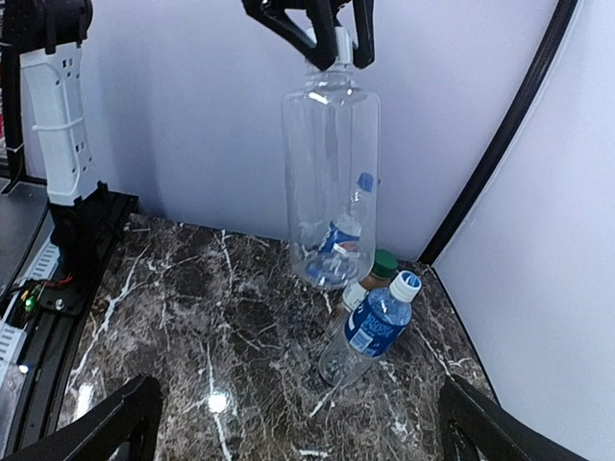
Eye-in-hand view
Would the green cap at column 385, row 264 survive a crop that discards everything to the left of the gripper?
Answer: yes
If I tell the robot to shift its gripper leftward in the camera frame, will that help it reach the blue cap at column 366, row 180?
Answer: no
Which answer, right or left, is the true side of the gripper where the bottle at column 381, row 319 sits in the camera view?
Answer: right
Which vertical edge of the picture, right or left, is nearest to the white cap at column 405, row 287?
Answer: right
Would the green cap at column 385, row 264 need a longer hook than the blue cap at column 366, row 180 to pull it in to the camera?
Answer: yes
